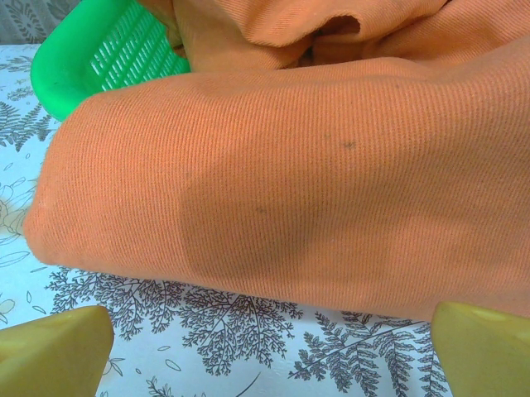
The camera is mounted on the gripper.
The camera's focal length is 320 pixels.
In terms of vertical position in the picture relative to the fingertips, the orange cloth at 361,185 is further up.
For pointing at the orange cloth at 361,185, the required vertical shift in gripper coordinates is up.
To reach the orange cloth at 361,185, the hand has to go right.
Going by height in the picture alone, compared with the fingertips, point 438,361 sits lower.
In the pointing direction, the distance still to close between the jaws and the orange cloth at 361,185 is 2.0 cm.
